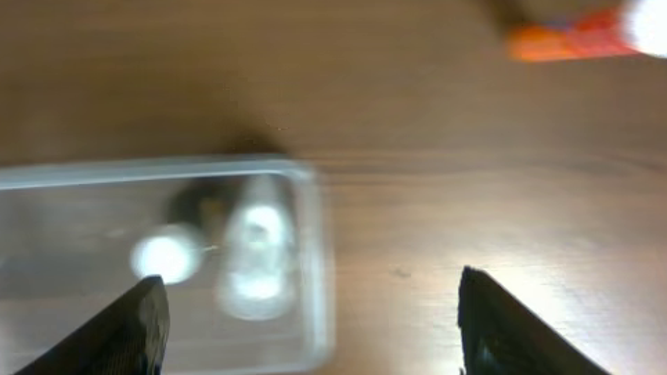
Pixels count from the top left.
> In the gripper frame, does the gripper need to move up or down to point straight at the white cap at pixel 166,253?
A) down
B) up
A
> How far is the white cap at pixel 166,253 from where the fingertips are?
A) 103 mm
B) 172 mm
B
